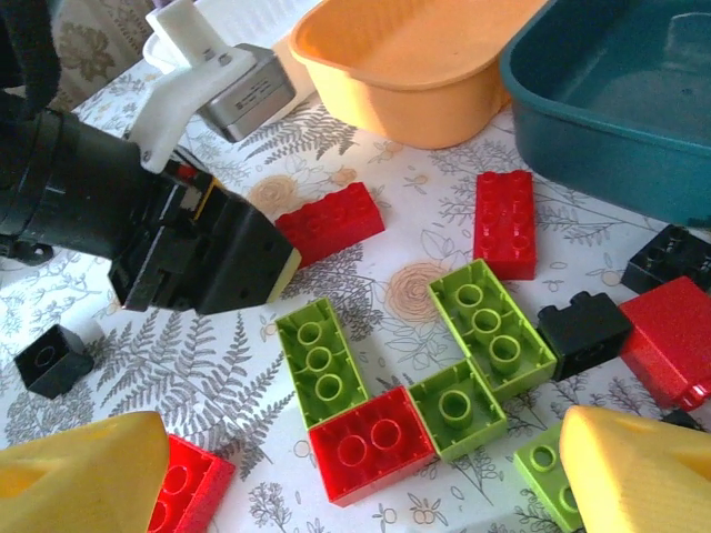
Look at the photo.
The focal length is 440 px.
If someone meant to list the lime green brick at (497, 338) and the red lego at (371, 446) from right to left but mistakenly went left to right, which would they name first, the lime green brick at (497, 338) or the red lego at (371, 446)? the red lego
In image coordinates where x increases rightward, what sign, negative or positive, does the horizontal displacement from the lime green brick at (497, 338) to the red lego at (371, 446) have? negative
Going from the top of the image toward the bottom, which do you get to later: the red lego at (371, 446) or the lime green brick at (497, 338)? the red lego
